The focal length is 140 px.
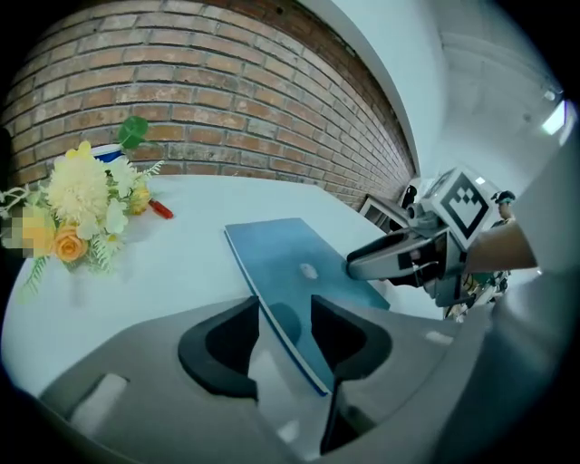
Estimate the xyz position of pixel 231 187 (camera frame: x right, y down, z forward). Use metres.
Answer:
(-0.135, -0.104, 0.313)

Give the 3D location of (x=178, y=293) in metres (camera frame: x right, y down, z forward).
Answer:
(-0.099, 0.058, 0.099)

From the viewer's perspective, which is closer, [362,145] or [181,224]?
[181,224]

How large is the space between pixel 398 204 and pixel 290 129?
9.017 ft

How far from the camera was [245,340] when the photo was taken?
0.264ft

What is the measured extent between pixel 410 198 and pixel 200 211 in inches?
112.55

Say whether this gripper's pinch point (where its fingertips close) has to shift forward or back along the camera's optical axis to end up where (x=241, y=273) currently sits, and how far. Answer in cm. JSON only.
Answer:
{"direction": "forward", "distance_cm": 3.2}

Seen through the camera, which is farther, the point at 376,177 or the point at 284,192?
the point at 376,177

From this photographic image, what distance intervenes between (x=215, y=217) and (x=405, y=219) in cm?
134.8

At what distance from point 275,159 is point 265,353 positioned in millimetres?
599

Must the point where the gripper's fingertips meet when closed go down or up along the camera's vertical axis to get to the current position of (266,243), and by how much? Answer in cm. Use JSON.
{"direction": "up", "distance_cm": 3.5}

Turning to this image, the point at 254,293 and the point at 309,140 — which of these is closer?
the point at 254,293

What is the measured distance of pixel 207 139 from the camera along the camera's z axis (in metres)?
0.356

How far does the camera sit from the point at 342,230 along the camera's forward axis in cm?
30.9

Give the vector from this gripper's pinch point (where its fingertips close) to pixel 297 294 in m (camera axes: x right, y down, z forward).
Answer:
(0.003, 0.013, 0.023)

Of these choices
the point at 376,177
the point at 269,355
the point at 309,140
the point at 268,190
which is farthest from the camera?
the point at 376,177

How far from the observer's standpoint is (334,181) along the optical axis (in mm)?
837

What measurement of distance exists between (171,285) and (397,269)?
0.237 metres

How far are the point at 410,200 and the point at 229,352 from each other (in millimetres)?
2855

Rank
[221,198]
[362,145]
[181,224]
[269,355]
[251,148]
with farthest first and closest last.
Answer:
[362,145] > [251,148] > [221,198] > [181,224] > [269,355]

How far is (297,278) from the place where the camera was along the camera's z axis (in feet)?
0.475

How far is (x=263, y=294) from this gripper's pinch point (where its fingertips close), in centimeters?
4.2

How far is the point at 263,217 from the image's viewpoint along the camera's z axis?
245 millimetres

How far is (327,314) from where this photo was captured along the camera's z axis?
0.086 m

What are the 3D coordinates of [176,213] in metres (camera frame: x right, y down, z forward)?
(-0.173, -0.025, 0.180)

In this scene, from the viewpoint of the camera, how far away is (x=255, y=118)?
0.392 m

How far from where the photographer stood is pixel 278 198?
339 mm
